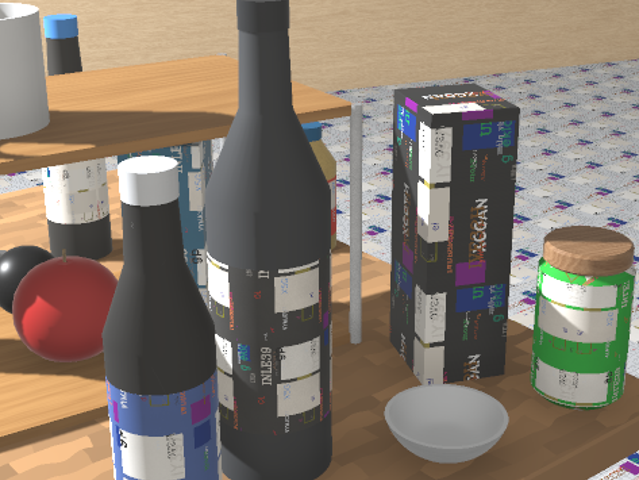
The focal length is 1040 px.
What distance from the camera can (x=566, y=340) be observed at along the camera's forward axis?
0.723m

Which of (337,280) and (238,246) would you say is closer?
(238,246)

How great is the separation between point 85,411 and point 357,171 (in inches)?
10.41

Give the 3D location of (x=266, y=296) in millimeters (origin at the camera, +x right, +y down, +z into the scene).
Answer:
(-31, 33, 610)

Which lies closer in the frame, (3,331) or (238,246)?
(238,246)

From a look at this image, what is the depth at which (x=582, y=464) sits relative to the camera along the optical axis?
0.705 meters

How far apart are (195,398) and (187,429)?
18mm

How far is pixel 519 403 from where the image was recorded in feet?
2.474

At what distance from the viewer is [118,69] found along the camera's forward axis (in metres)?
0.892

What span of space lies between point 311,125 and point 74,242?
0.253 metres

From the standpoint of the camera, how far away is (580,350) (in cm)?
72.2

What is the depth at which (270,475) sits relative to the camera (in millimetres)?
655

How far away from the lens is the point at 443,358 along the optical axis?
0.772 meters

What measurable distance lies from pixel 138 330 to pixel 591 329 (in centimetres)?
33.3

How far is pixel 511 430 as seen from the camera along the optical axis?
721mm

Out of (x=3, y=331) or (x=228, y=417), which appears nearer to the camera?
(x=228, y=417)

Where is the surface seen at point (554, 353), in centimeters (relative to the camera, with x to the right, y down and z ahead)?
(16.5, 8.0, 73.3)
